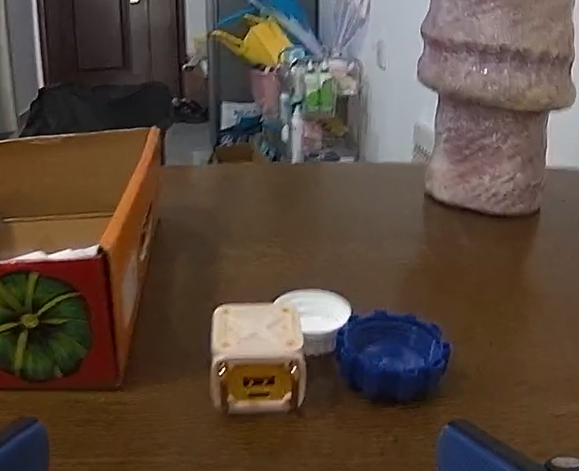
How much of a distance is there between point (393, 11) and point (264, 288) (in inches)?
58.68

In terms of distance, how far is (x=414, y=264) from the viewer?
393mm

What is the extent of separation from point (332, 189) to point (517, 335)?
0.248 m

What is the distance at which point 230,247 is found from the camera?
0.413 m

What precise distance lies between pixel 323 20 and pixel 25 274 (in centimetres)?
261.8

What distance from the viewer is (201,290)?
35.5cm

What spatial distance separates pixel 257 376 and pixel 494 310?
0.544 ft

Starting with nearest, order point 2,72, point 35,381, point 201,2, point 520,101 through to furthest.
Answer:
point 35,381, point 520,101, point 2,72, point 201,2

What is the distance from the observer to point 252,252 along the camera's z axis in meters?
0.406

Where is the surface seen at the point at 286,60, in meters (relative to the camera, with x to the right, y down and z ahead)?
(-0.005, -0.662, 2.216)

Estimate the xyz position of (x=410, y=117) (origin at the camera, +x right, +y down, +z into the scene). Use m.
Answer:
(0.320, -0.312, 1.542)

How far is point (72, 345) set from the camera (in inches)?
9.86

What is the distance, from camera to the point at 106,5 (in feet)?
13.979

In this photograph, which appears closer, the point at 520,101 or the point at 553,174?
the point at 520,101

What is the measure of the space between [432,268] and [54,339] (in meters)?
0.245

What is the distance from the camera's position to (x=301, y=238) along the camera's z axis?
43.1 centimetres

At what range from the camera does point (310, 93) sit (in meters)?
1.895

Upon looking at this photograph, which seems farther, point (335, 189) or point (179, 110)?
point (179, 110)

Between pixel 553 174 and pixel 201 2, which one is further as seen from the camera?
pixel 201 2

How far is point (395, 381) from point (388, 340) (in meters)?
0.030

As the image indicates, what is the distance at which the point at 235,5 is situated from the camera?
277.3cm

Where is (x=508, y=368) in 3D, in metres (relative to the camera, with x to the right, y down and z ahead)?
(0.112, 0.066, 0.287)

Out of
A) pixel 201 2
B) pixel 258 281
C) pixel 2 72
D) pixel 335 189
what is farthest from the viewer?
pixel 201 2
